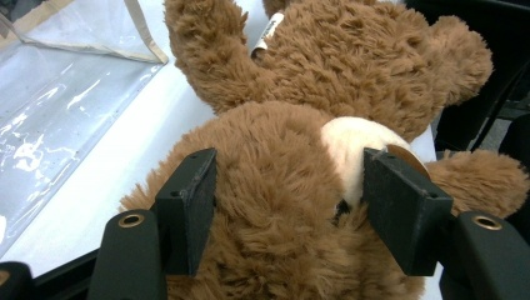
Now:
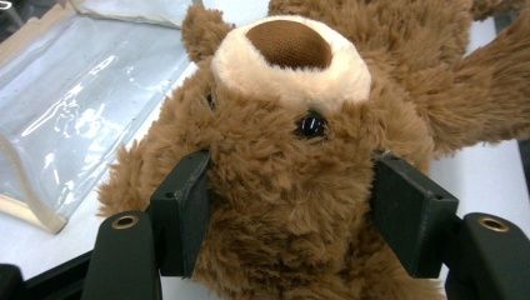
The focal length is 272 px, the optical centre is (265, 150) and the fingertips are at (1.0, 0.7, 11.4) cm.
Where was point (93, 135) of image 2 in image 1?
[31, 169]
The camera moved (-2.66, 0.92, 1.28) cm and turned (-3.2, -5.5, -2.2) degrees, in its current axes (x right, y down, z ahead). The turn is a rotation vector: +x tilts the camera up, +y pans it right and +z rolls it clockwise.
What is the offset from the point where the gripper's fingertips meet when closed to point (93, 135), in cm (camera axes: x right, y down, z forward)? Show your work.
Same point in image 1: (31, 169)
Lens distortion: small
Without the rotation = (31, 169) rotated by (3.2, 5.5, 2.2) degrees = (73, 145)
Parallax in x = 73 − 93 = -20 px
Pixels from centre = 73 − 265 = -192 px
Depth = (focal length × move right − pixels from centre × move ahead) / parallax = (272 × (-2.66) − (-192) × 1.28) / (-20) = (-723.52 − (-245.76)) / (-20) = -477.76 / (-20) = 23.9 cm
Right of the camera = (x − centre x) × depth / focal length = (93 − 265) × 23.9 / 272 = -15.1 cm
Down from the camera = (y − centre y) × depth / focal length = (135 − 150) × 23.9 / 272 = -1.3 cm
From the fingertips = (right, down, depth) − fingertips = (-15.1, -1.3, 23.9) − (1.0, 0.7, 11.4) = (-16.1, -2.0, 12.5) cm
Between the fingers? no
